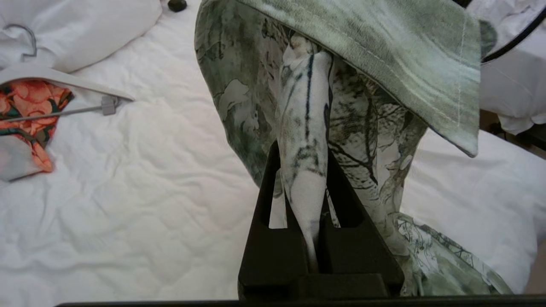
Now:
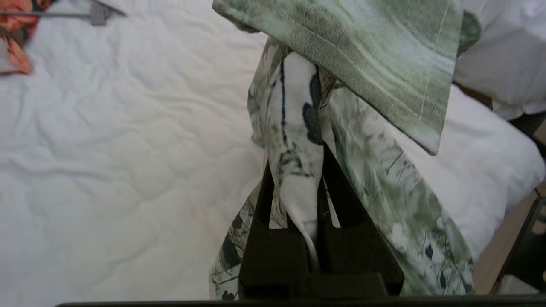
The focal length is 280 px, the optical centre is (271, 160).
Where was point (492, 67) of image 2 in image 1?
[489, 85]
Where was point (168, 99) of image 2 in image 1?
[178, 177]
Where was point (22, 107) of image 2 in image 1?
[46, 205]
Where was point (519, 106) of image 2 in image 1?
[528, 118]
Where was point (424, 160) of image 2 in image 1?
[436, 202]
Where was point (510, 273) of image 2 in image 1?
out of view
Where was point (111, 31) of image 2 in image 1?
[121, 118]
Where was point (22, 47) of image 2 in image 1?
[44, 148]
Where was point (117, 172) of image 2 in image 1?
[136, 259]
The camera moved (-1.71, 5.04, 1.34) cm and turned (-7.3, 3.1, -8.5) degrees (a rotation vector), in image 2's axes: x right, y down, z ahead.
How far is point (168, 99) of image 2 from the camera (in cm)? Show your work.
Same point in image 1: (178, 177)
Lens distortion: small
Without the rotation = (178, 177) rotated by (7.3, -3.1, 8.5) degrees = (162, 126)
Parallax in y = 126 - 99 = 27 px
Pixels from centre = 126 - 160 = -34 px
Depth = (focal length × move down - pixels from centre × move ahead) / parallax = (280 × 5.04 - (-34) × 1.34) / 27 = (1411.2 - (-45.56)) / 27 = 1456.76 / 27 = 54.0 cm
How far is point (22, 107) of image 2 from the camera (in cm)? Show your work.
Same point in image 1: (46, 205)
Lens distortion: small
Without the rotation = (46, 205) rotated by (7.3, -3.1, 8.5) degrees = (19, 134)
Parallax in y = 134 - 107 = 27 px
Pixels from centre = 134 - 160 = -26 px
Depth = (focal length × move down - pixels from centre × move ahead) / parallax = (280 × 5.04 - (-26) × 1.34) / 27 = (1411.2 - (-34.84)) / 27 = 1446.04 / 27 = 53.6 cm
